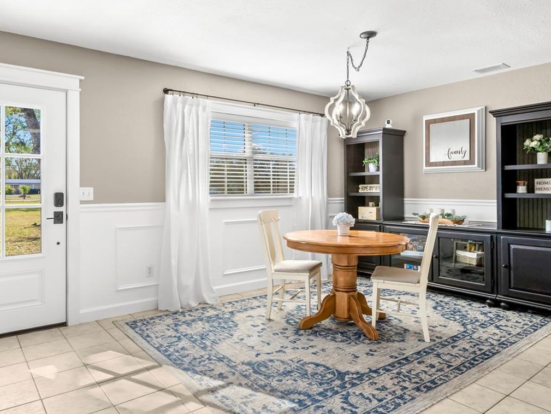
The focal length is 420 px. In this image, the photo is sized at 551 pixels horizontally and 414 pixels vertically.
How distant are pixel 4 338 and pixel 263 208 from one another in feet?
9.55

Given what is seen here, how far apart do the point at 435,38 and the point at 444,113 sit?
5.77ft

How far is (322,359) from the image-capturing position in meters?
2.98

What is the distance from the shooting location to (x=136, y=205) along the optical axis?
402 centimetres

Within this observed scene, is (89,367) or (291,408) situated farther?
(89,367)

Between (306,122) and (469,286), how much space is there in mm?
2664

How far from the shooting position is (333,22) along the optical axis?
3.23 metres

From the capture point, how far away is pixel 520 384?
8.89 feet

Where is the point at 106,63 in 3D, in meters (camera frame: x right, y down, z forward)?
(-1.60, -1.35, 3.80)

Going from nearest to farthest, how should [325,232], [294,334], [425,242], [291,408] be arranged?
1. [291,408]
2. [294,334]
3. [325,232]
4. [425,242]

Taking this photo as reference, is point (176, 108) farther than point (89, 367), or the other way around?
point (176, 108)

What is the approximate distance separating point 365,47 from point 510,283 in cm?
266

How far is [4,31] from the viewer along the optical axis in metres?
3.25

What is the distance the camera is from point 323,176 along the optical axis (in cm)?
559

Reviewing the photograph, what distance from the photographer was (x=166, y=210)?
413 centimetres

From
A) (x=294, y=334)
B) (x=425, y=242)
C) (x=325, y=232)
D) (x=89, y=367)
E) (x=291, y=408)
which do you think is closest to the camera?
(x=291, y=408)

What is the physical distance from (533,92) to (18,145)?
198 inches

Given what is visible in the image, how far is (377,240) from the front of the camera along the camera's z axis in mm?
3535

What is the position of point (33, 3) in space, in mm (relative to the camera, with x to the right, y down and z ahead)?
(-1697, -1425, 2763)

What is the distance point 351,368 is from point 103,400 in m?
1.54

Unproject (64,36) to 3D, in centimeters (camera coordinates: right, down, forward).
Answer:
(-180, -145, 341)

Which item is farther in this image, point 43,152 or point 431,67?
point 431,67

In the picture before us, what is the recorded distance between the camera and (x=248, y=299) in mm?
4545
